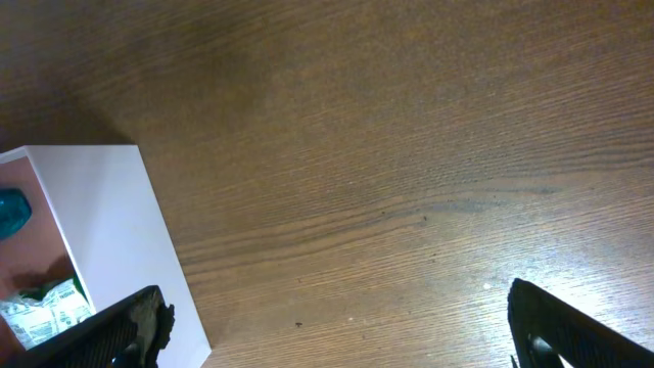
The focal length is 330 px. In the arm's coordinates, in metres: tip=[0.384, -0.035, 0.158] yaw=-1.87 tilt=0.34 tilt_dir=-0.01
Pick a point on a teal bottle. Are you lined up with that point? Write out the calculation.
Teal bottle: at (18, 218)
Spot straight below the gripper: (346, 206)
Gap right in the picture ≈ -0.281 m
Gap up in the picture ≈ -0.016 m
Picture right, in the arm's axes = (cos(yaw), sin(yaw)) = (cos(-1.87), sin(-1.87)) = (-0.295, -0.956)
Picture up, in the arm's axes = (-sin(yaw), cos(yaw)) = (0.956, -0.295)
Move = gap right × picture right + gap up × picture up = -0.281 × (-0.295, -0.956) + (-0.016) × (0.956, -0.295) = (0.068, 0.273) m
New position = tip + move = (0.384, -0.035) + (0.068, 0.273) = (0.452, 0.238) m
Length of the move = √(0.068² + 0.273²) = 0.281 m
Lined up (within 0.02 m)? 0.281 ≥ 0.02, so no
